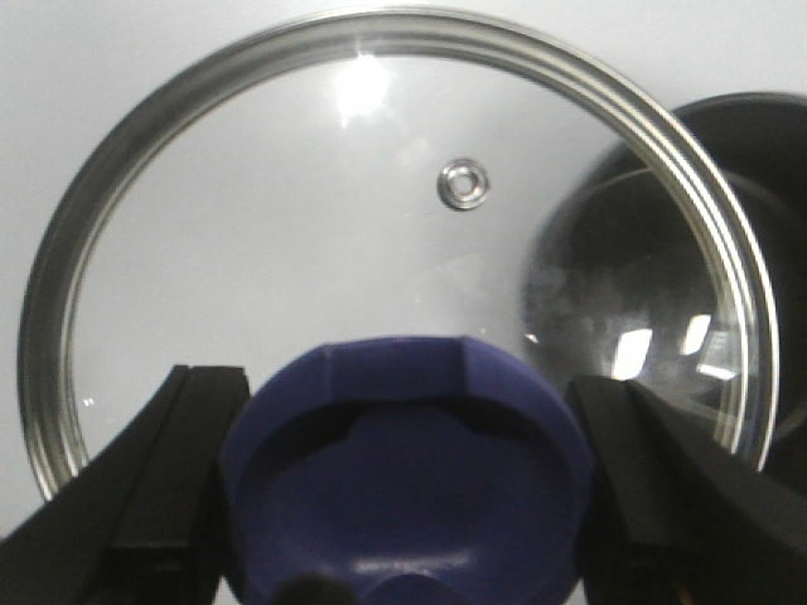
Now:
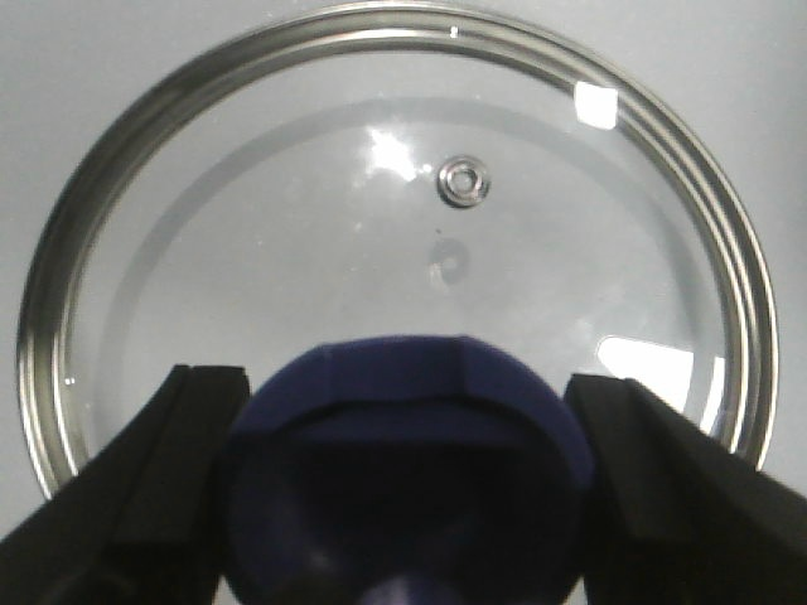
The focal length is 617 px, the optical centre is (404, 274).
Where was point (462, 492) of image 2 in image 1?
moved
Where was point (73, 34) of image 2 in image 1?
[106, 273]
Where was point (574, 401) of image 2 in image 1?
on the gripper
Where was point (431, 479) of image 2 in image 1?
moved
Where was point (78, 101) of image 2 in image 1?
[109, 303]
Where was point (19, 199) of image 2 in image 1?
[81, 353]
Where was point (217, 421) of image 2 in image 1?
on the gripper
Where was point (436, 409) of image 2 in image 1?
moved
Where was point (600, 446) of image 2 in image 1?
on the gripper
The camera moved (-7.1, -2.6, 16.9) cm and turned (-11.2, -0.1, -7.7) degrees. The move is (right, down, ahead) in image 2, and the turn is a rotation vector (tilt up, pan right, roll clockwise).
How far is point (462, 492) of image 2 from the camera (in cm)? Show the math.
Match in image 1: it moved, so can't triangulate
Estimated depth: about 8.2 cm
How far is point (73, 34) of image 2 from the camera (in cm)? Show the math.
Match in image 1: (106, 273)
Lens distortion: small
Corrected for the turn = (106, 273) rotated by (11.2, 0.1, 7.7) degrees = (111, 110)
Shift in y = 110 - 34 = 76 px
Pixels from centre = 110 - 274 = -164 px
Depth = (focal length * move down - pixels from centre * move ahead) / shift = (617 * (-2.6) - (-164) * 16.9) / 76 = (-1604.2 - (-2771.6)) / 76 = 1167.4 / 76 = 15.4 cm
